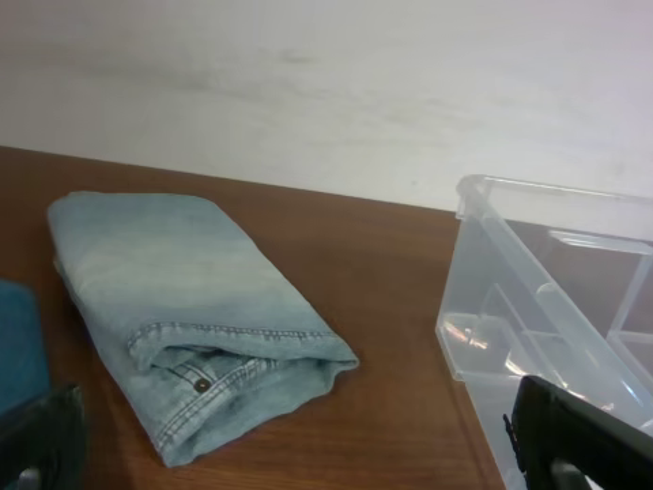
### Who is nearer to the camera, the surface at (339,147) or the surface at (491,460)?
The surface at (491,460), by the look of it.

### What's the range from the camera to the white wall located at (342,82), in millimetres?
That's 558 millimetres.

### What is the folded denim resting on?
It is resting on a brown wooden surface.

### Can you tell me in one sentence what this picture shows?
A folded piece of light blue denim lies on a brown wooden surface near a clear plastic bin, with a pale wall behind and dark gripper parts at the lower edges.

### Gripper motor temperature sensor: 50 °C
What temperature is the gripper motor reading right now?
50 °C

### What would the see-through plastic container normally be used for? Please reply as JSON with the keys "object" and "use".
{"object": "clear plastic container", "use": "storing or holding things"}

